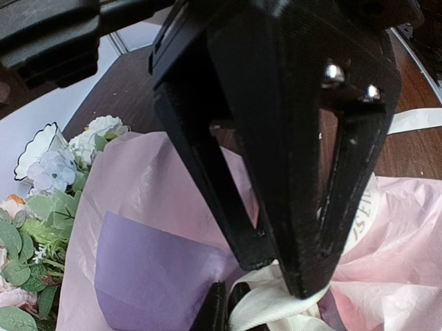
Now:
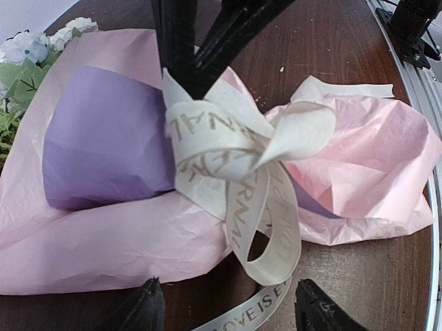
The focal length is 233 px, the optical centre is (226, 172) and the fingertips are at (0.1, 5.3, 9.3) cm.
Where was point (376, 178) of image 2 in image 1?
[431, 297]
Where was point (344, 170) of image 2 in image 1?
[398, 297]
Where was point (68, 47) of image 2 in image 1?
[94, 166]
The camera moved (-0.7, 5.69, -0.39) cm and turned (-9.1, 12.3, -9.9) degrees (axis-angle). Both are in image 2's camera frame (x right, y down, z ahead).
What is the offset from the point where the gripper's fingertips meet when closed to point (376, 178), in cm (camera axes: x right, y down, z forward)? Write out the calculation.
Same point in image 1: (431, 297)
Lens distortion: too large to triangulate
Depth ≈ 10.0 cm
Right of the camera ≈ 7.4 cm
Down from the camera ≈ 0.3 cm
Offset = (right, down, depth) − fingertips = (7.4, 0.3, 10.0) − (0.1, 5.3, 9.3) = (7.3, -5.0, 0.7) cm
If I closed now, would that point be between the fingertips? no
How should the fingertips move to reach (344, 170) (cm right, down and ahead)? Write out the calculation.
Same point in image 1: (398, 297)
Lens distortion: too large to triangulate
Depth ≈ 10.6 cm
Right of the camera ≈ 5.9 cm
Down from the camera ≈ -0.1 cm
Offset = (right, down, depth) − fingertips = (5.9, -0.1, 10.6) − (0.1, 5.3, 9.3) = (5.8, -5.4, 1.3) cm
If I closed now, would that point be between the fingertips? no
